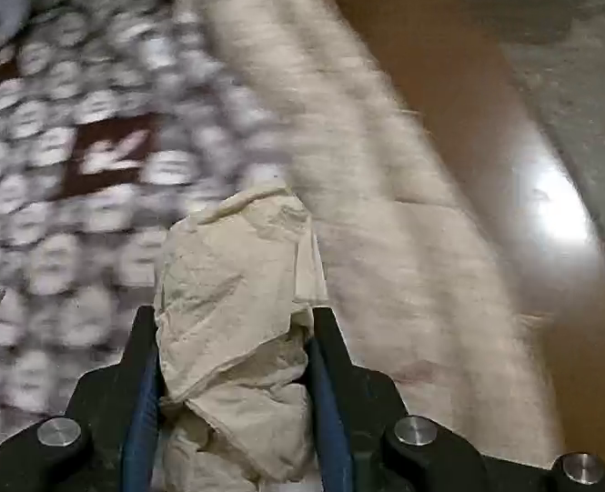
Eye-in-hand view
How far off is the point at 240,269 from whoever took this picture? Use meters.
Somewhere near 0.104 m.
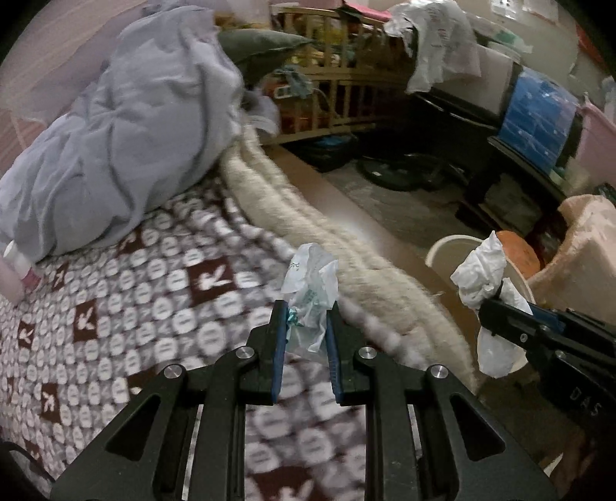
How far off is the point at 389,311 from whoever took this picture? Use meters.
Somewhere near 0.170 m.
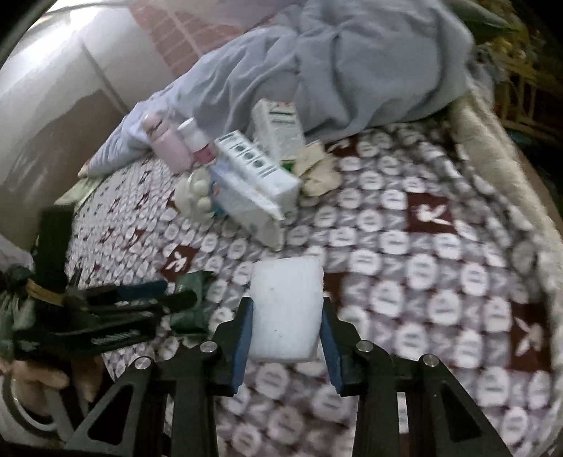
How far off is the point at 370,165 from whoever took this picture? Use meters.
Somewhere near 0.246 m.
